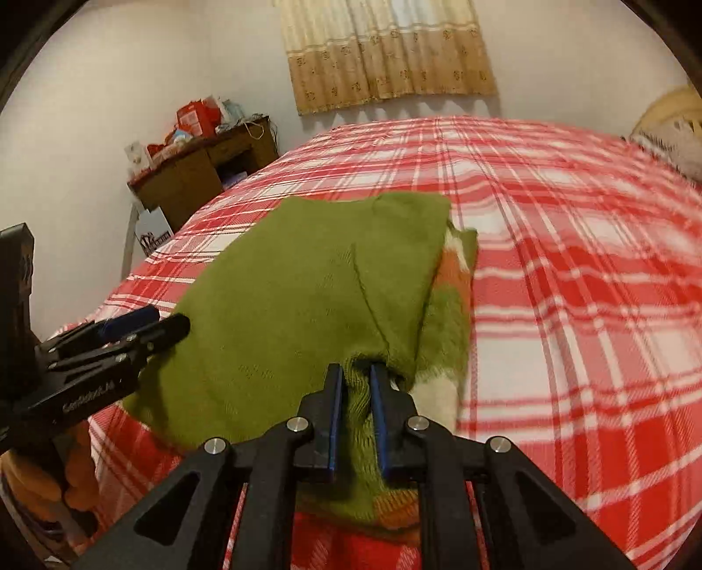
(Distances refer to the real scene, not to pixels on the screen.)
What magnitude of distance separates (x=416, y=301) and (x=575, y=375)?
0.097 meters

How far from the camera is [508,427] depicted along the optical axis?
0.101 m

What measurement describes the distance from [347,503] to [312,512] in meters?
0.018

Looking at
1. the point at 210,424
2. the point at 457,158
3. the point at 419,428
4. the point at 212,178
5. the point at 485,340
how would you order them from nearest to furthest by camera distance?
the point at 419,428 < the point at 210,424 < the point at 485,340 < the point at 457,158 < the point at 212,178

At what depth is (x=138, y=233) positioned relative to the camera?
132.2 cm

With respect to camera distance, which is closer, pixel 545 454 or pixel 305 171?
pixel 545 454

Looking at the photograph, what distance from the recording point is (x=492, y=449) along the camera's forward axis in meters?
0.061

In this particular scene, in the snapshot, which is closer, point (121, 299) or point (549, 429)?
point (549, 429)

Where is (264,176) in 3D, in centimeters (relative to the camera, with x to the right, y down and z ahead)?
(-20.3, -28.7, 54.6)

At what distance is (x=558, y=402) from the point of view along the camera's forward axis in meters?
0.099

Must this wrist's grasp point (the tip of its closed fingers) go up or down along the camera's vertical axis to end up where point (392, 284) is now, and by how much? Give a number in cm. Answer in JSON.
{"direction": "up", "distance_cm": 4.6}

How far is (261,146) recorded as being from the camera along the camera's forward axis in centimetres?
174.2

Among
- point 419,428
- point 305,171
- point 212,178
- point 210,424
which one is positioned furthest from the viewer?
point 212,178

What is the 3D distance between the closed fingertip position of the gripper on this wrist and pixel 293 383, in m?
0.030

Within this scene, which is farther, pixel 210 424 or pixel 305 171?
pixel 305 171

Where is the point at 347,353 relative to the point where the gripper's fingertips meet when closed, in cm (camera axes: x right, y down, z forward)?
(-0.4, -1.4, -1.0)

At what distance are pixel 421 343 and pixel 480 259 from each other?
4.36 inches

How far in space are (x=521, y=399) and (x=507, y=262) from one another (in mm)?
113

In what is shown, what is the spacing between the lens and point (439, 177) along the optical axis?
0.325 metres

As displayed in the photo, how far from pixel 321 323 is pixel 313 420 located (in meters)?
0.061

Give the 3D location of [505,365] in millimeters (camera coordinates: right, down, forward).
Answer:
(81, 34, 126)

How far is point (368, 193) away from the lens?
0.326 m

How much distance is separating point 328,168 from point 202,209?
294mm

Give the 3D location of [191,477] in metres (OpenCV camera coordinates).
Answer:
(-0.044, 0.047, 0.051)

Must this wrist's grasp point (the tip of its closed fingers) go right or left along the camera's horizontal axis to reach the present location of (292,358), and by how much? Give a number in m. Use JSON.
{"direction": "left", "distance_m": 0.031}

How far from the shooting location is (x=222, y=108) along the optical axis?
5.091 ft

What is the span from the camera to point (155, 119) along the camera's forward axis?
1227 mm
